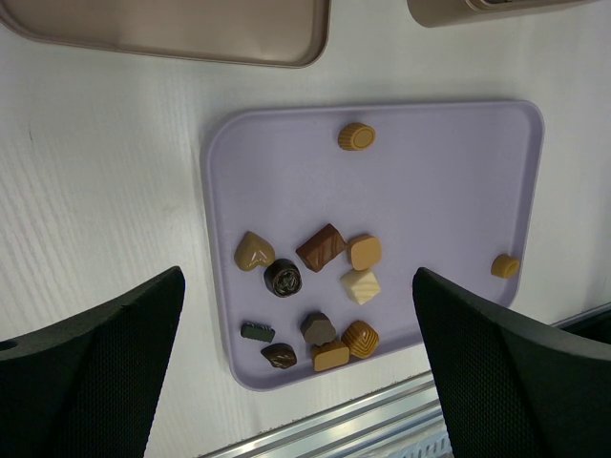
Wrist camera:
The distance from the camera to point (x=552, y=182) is 15.1 in.
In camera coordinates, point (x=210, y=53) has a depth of 9.0 in.
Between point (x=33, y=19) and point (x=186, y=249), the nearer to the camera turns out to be point (x=33, y=19).
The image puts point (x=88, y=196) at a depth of 8.9 in.
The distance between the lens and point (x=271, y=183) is 10.5 in.
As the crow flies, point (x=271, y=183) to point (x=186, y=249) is 2.9 in.
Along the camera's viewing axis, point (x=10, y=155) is 8.1 in out.
